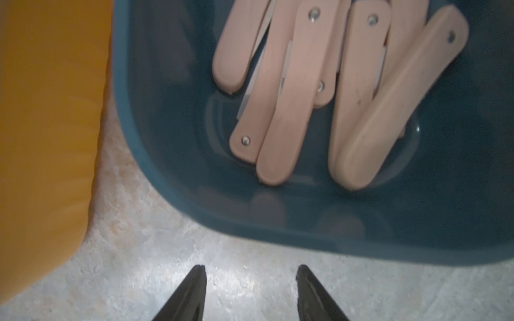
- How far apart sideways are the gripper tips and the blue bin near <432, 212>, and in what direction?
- 8.0 cm to the right
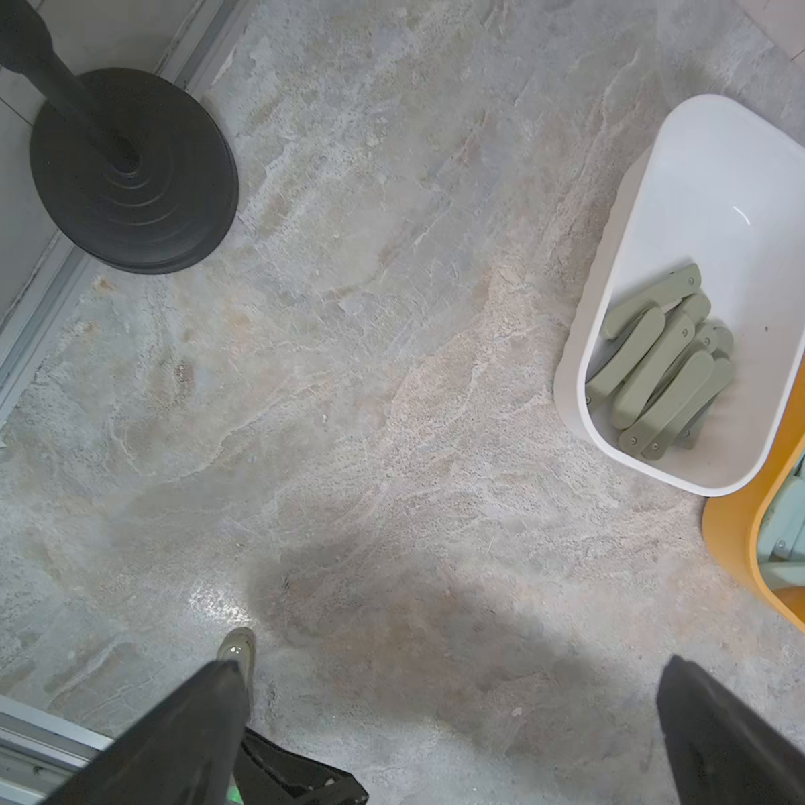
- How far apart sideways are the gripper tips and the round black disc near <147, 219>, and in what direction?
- 18.9 cm to the left
